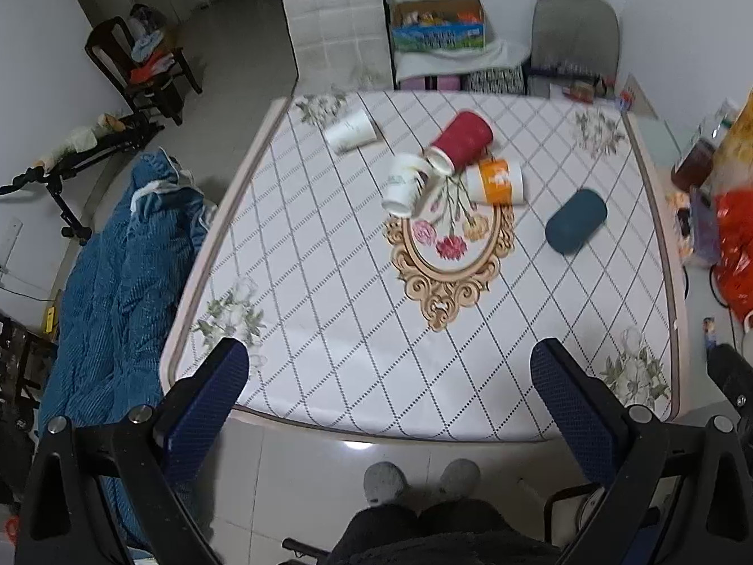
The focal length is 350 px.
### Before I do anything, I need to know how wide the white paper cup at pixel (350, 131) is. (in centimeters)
Probably around 7cm.

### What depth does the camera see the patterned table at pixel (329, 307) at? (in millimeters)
Close to 508mm.

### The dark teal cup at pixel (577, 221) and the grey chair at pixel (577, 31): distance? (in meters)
It's about 1.11m.

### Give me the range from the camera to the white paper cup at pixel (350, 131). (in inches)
Around 25in.

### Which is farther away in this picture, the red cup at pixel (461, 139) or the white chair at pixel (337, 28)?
It's the white chair.

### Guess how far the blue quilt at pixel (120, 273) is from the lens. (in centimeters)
The depth is 94cm.

